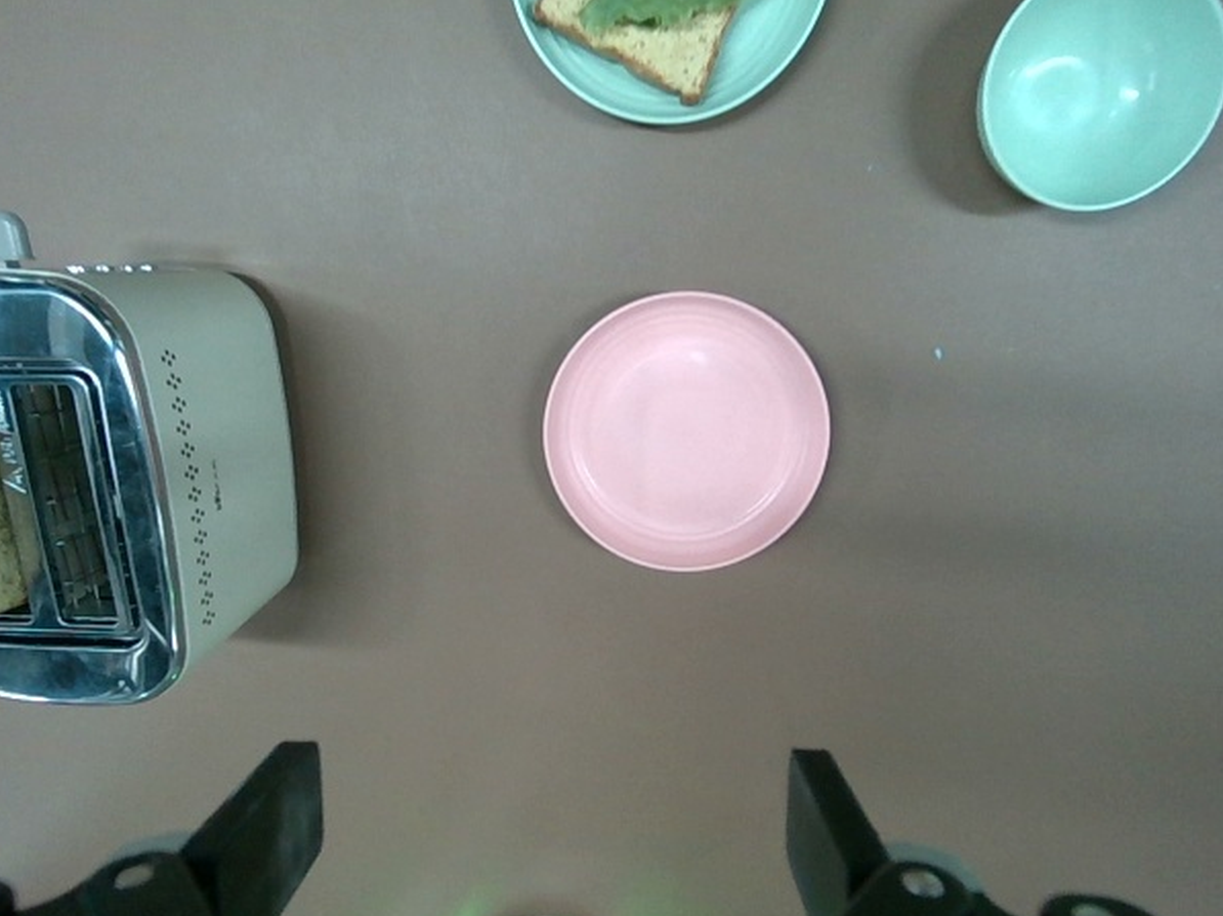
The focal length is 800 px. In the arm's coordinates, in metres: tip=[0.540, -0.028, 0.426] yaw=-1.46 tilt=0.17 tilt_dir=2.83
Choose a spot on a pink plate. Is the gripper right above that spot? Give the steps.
Pink plate: at (689, 402)
Going straight down, the gripper lands at: (633, 435)
Gap right in the picture ≈ 0.040 m
Gap up in the picture ≈ 0.023 m
Picture right, in the arm's axes = (cos(yaw), sin(yaw)) = (cos(-1.46), sin(-1.46)) = (0.111, -0.994)
Picture up, in the arm's axes = (-sin(yaw), cos(yaw)) = (0.994, 0.111)
Move = gap right × picture right + gap up × picture up = 0.040 × (0.111, -0.994) + 0.023 × (0.994, 0.111) = (0.027, -0.037) m
New position = tip + move = (0.540, -0.028) + (0.027, -0.037) = (0.567, -0.065) m
Distance to move = √(0.027² + (-0.037)²) = 0.046 m
Lined up (within 0.02 m)? 0.046 ≥ 0.02, so no
